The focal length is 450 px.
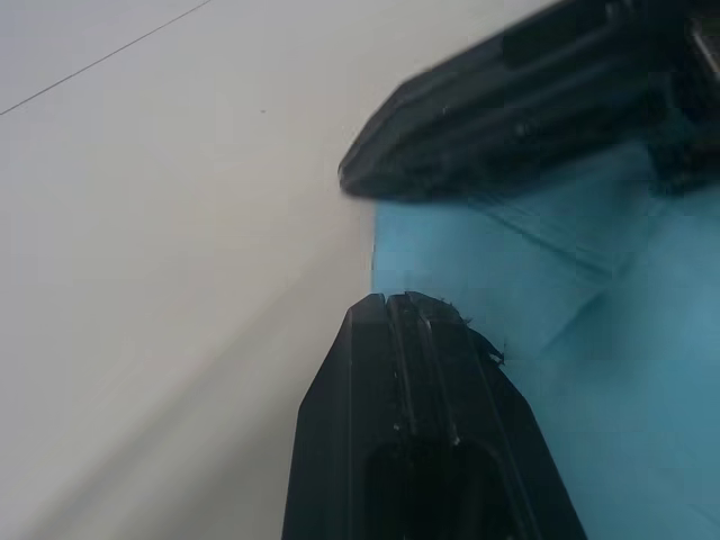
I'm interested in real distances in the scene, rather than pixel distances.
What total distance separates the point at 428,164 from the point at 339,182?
35 millimetres

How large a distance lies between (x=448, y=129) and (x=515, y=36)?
21 mm

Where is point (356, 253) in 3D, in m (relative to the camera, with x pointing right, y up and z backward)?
(-0.001, 0.004, -0.111)

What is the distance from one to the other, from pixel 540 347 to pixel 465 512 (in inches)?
1.88

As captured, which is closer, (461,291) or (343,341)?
(343,341)

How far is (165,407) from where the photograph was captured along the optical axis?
0.090 m

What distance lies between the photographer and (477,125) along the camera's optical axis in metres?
0.090

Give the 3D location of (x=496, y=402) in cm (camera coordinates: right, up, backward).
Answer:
(1.9, -1.9, -6.2)

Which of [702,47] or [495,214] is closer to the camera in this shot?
[702,47]

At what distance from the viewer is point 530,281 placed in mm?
100

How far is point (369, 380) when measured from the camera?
0.206 ft

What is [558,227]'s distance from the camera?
0.105m

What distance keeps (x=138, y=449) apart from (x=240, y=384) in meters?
0.023

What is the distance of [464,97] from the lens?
8.9cm

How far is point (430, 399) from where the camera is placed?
61 millimetres

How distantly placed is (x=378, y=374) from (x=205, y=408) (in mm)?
43

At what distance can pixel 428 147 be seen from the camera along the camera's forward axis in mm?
94

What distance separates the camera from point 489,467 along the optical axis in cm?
5.5

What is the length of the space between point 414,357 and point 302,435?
0.020 m

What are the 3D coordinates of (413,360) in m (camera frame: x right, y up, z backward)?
(0.008, -0.014, -0.066)

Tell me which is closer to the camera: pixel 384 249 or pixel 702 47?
pixel 702 47
